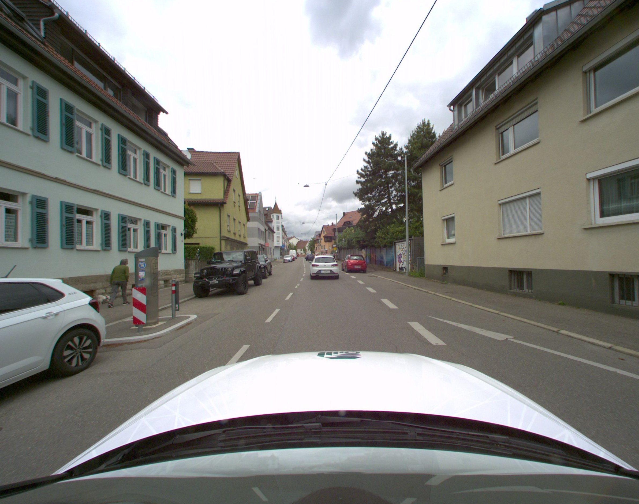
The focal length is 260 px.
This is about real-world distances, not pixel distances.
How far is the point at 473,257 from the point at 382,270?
1168 centimetres

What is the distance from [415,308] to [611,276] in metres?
4.73

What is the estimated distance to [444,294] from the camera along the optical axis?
31.3 ft

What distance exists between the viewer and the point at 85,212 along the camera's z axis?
1012 centimetres

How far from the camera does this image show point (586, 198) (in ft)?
21.1

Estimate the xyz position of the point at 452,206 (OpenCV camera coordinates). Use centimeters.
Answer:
(657, -218, 1234)

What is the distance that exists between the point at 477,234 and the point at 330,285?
691 centimetres

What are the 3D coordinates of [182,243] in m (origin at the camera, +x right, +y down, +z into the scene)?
(-7.65, -0.45, 15.20)

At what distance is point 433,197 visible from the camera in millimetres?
14238

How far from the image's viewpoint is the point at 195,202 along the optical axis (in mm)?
22326

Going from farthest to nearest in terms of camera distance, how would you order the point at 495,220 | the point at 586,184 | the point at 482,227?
the point at 482,227 → the point at 495,220 → the point at 586,184

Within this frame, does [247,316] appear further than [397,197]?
No

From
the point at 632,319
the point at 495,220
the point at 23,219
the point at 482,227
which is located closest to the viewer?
the point at 632,319

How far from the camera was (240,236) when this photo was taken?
28.8m

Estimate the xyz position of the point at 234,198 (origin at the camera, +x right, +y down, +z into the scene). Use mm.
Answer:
(-8513, -5314, 26983)

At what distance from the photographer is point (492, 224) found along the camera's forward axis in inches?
383

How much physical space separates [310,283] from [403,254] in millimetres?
8915

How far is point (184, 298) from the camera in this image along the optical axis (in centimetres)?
1034

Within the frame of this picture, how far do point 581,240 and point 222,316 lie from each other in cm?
971

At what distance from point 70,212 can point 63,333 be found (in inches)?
263

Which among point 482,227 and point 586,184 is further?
point 482,227

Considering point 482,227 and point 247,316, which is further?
point 482,227

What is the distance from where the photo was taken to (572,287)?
676 cm
